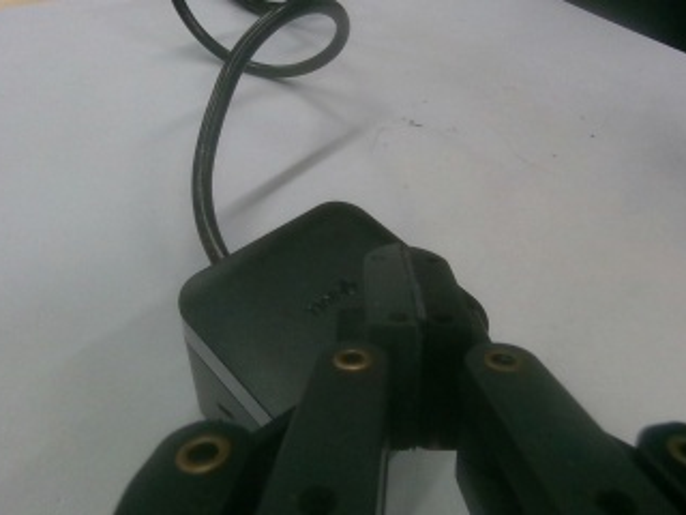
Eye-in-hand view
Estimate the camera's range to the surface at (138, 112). 9.5 inches
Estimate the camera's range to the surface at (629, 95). 13.8 inches
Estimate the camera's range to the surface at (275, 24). 7.2 inches
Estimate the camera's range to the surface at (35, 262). 6.9 inches
